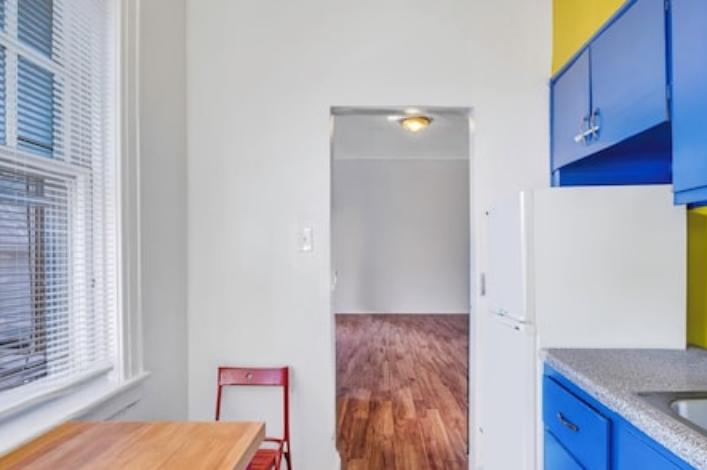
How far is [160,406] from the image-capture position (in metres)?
2.09

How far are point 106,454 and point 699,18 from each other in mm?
2016

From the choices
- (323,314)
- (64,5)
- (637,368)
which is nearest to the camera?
(637,368)

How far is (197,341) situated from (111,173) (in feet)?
3.36

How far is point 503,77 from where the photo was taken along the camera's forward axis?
236 centimetres

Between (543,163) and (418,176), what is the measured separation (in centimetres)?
517

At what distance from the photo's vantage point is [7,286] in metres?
1.35

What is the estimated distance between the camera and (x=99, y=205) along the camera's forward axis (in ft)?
5.82

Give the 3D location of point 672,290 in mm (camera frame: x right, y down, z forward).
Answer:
(1215, 211, 1544)

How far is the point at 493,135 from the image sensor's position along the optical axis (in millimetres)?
2347

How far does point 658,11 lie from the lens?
134cm

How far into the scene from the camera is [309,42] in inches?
95.9

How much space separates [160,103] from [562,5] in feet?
6.89

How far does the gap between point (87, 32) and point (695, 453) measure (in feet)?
7.44

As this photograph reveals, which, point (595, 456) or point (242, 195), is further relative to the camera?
point (242, 195)

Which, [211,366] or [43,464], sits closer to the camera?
[43,464]

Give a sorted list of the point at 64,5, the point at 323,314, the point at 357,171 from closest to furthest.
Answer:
the point at 64,5 < the point at 323,314 < the point at 357,171

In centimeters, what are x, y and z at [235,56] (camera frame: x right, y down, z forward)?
(-63, -97, 245)

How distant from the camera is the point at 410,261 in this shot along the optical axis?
7480 millimetres

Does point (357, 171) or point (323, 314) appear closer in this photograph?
point (323, 314)

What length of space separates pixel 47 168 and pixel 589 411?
1.92m

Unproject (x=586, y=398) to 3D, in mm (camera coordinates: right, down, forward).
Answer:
(734, 516, 1282)

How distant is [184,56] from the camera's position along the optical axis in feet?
7.98
